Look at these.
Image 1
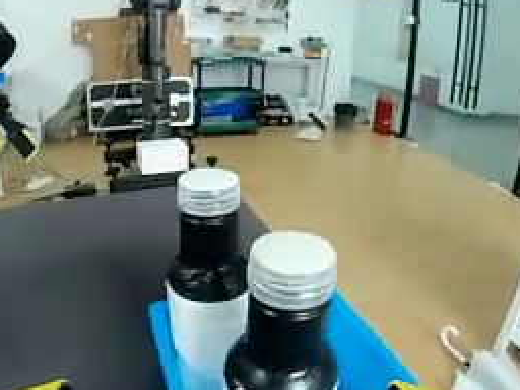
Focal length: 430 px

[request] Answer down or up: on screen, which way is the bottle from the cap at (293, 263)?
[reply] down
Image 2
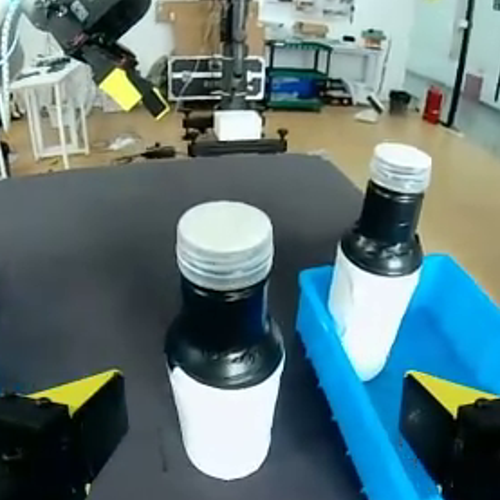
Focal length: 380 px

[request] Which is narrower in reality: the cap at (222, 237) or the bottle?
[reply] cap
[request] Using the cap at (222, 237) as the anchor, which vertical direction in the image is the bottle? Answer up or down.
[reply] down
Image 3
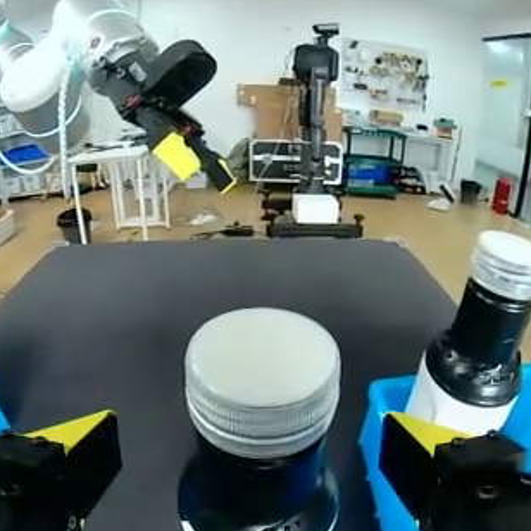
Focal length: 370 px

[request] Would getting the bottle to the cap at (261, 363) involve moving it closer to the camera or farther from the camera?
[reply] closer
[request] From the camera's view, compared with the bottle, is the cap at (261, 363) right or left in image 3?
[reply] left
